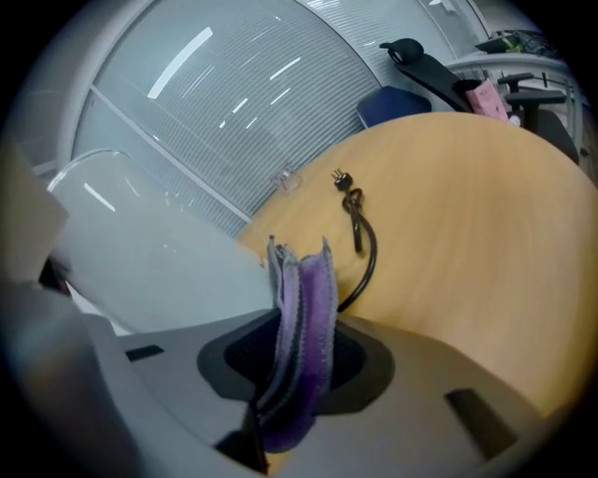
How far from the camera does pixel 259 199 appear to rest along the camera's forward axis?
74.2 cm

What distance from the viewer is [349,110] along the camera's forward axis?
55.0cm

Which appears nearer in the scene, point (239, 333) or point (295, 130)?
point (239, 333)

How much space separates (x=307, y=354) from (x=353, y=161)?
0.357 meters

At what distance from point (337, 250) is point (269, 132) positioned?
68.6 centimetres

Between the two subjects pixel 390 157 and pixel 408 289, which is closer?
pixel 408 289

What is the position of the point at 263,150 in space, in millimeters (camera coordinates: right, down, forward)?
(-178, -428, 613)

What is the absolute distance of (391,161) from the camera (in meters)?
0.195

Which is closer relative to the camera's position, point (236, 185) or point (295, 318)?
point (295, 318)

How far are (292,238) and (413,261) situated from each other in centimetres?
19.5

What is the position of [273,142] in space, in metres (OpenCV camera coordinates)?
(-0.131, -0.464, 0.599)

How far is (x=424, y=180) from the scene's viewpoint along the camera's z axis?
0.128 metres

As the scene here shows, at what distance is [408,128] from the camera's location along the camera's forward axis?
0.218 m

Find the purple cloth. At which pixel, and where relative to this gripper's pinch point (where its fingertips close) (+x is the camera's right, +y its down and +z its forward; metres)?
(304, 307), offset (0.009, -0.010, -0.024)

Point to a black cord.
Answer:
[360, 237]

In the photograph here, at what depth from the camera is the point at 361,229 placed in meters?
0.156

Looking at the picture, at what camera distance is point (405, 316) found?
7.9 cm

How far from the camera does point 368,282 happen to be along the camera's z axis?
0.115m

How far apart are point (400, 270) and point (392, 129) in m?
0.372
